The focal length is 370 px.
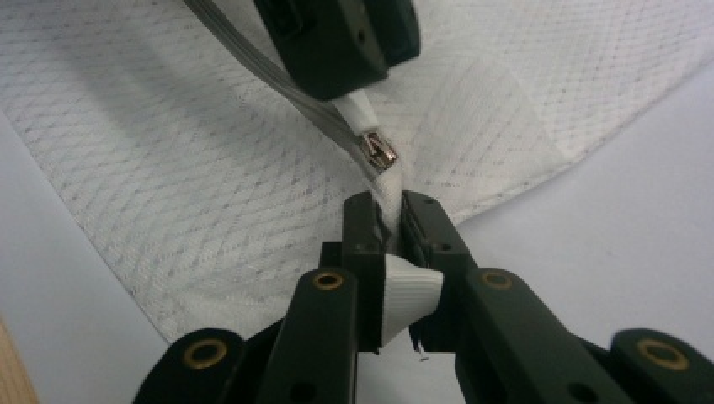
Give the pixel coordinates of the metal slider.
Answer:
[376,154]

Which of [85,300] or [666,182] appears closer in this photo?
[85,300]

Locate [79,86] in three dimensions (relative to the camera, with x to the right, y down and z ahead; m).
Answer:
(-0.112, -0.046, 0.146)

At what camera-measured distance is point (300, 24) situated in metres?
0.081

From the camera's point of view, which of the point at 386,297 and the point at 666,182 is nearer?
the point at 386,297

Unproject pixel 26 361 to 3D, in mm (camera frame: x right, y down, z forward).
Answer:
(-99, 48, 110)

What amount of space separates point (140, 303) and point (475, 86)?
15.7 cm

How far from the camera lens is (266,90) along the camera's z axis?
15.3 centimetres

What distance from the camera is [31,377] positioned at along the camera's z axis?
0.108 metres

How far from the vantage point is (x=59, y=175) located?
0.132 meters

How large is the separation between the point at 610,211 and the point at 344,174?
4.25 inches

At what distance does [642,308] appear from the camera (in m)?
0.131

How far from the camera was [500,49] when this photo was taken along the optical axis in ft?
0.578

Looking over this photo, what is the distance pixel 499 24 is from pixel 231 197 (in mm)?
154

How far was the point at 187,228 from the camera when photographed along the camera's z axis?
0.129 m

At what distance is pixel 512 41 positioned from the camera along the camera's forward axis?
0.589 ft

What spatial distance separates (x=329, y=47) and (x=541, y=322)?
2.74 inches

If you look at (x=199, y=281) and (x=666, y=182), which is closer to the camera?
(x=199, y=281)
